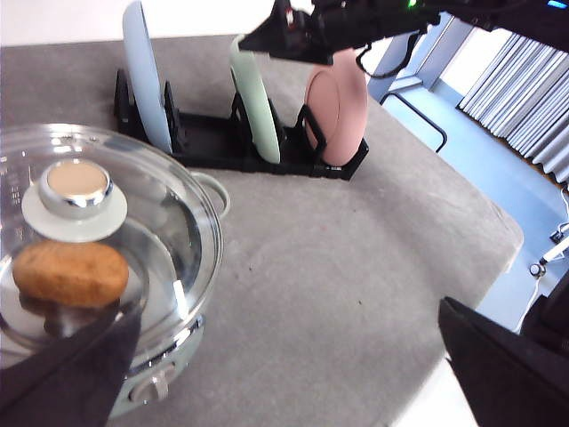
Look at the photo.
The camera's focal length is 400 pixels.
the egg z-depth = no egg in this image
potato position in the image = (70, 273)
the surface at (104, 83) depth estimate = 687 mm
